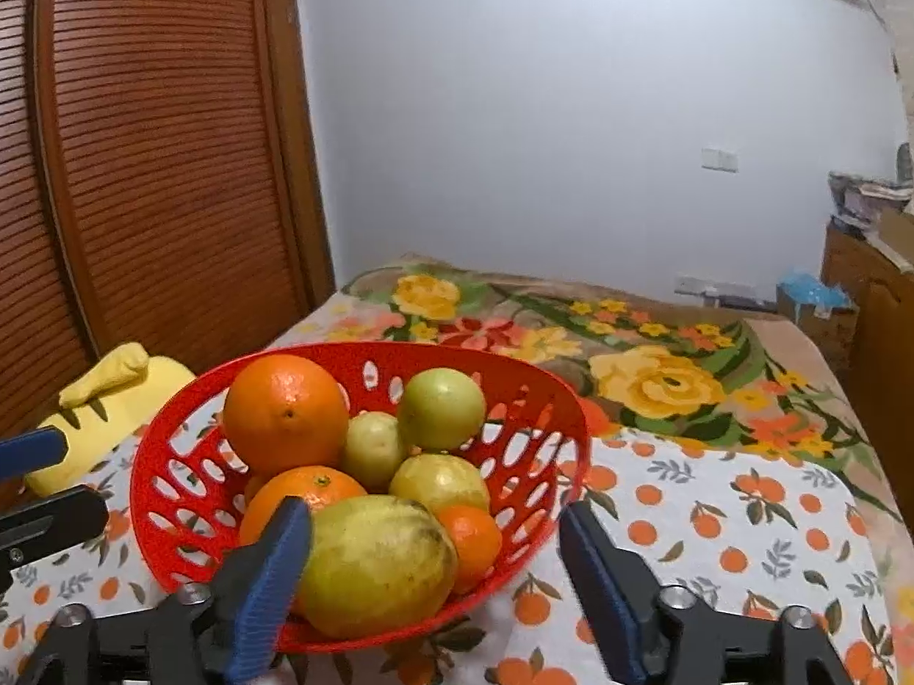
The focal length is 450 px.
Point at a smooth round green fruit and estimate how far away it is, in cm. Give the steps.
Position in the image: (440, 408)
Edges: (397, 409), (486, 409)
Apparent size = 486 - 397 = 89 px
Actual size ≈ 5.4 cm
Depth = focal length · actual size / apparent size = 450 · 5.4 / 89 = 27.3 cm
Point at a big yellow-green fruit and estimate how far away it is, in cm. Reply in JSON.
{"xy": [383, 564], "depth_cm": 14.5}
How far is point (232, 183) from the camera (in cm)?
101.7
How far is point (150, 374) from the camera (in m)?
0.700
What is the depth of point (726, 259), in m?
1.707
